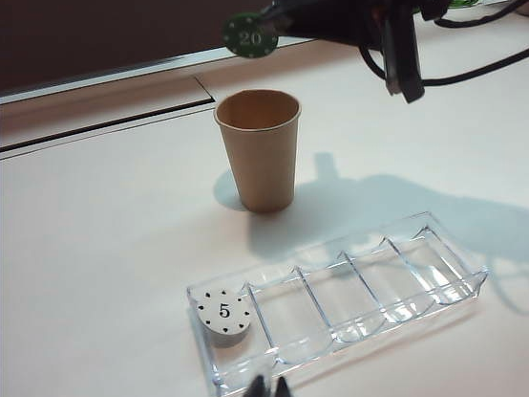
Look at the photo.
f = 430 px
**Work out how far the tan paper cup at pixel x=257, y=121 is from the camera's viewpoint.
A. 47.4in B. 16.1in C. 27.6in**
B.

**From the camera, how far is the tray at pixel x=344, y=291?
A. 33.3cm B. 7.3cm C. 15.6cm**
A.

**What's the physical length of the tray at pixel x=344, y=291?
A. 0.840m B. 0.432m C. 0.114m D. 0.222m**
D.

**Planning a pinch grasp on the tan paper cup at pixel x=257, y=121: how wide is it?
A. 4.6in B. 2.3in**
B.

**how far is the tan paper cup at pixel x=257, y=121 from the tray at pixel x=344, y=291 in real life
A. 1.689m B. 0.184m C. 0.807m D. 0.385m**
B.

